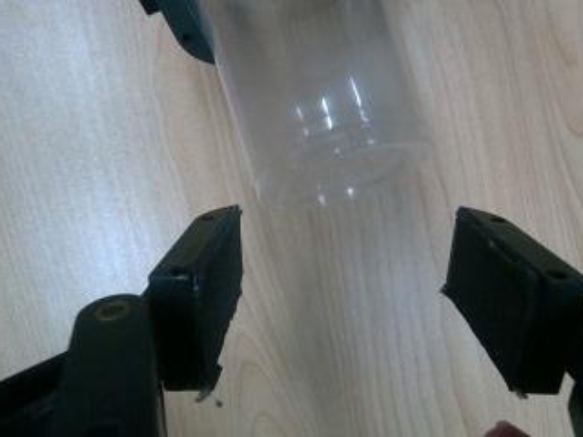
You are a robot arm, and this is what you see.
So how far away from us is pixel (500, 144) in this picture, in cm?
around 22.4 cm
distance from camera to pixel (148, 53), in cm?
around 19.0 cm
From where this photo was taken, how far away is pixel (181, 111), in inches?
around 7.7 in
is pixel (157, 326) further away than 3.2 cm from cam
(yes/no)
yes
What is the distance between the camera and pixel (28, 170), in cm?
around 18.6 cm
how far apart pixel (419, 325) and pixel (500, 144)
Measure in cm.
around 11.4 cm
